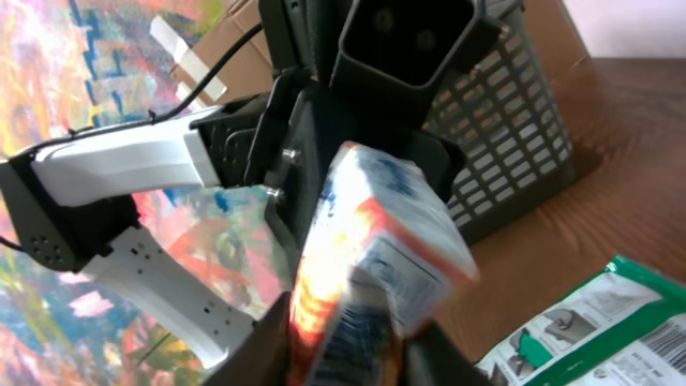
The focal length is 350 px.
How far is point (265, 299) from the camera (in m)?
1.122
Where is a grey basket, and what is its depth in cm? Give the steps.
Pixel: (494, 113)
Endpoints: (442, 136), (552, 95)
Span in the image = √((552 - 442)² + (136 - 95)²) = 117 px
Real span ≈ 15.8 cm
Depth = focal length × real span / span in the image = 350 × 15.8 / 117 = 47.3 cm
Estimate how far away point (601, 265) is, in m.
0.386
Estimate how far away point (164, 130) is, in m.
0.267
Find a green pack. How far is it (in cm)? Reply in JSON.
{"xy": [606, 339], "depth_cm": 30.8}
